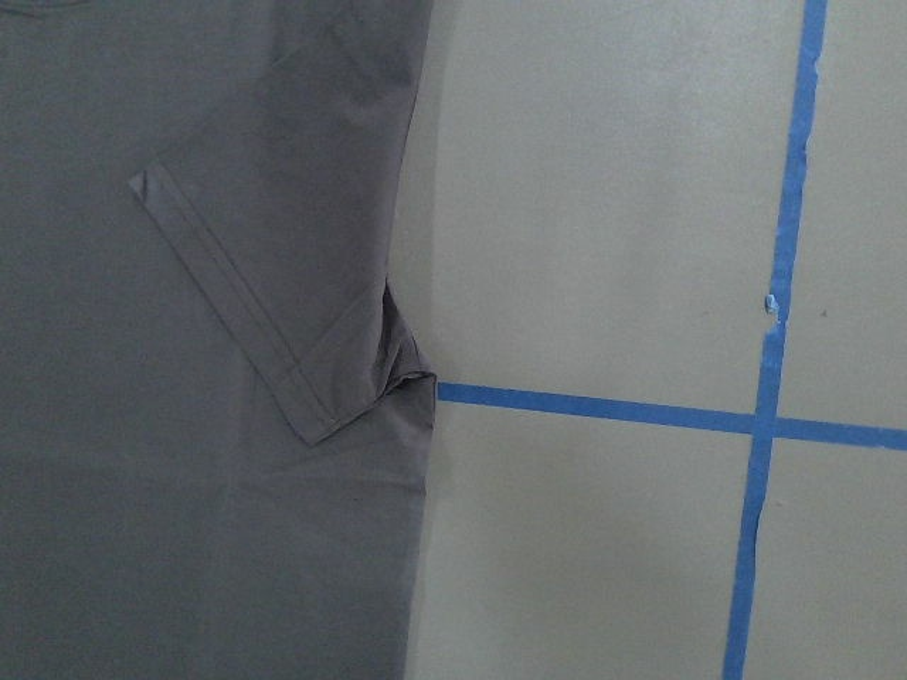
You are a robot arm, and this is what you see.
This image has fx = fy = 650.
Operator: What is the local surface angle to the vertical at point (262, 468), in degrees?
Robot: 89°
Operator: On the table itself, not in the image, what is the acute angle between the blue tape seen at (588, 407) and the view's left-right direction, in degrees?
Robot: 5°
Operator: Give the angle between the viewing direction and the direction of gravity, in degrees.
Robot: 8°
